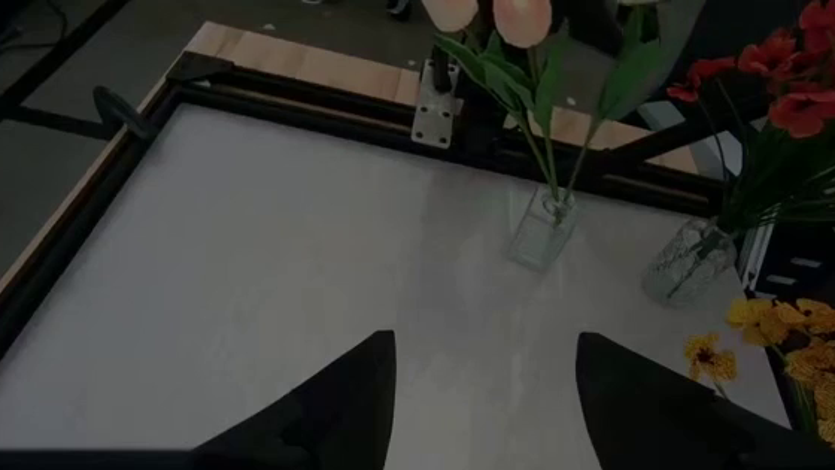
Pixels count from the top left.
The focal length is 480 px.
> Someone ordered these by distance from the lens, farthest first: the vase at (691, 261), then the peach tulip at (522, 23). Is that correct or wrong?
Correct
> Sorting objects by depth in ascending order, with depth measured from the camera, which comes last, the vase at (691, 261) or the peach tulip at (522, 23)?
The vase
> For a viewer looking at a mirror reflection of this photo, which item sits on the right-hand side, the vase at (691, 261) or the metal bracket at (433, 127)?
The metal bracket
> Which direction, left or right, would the metal bracket at (433, 127) need to go to end up on the other side of the vase at (691, 261) as seen by the camera?
Right
> Viewed upside down, would the peach tulip at (522, 23) look lower in the photo than the vase at (691, 261)?
Yes
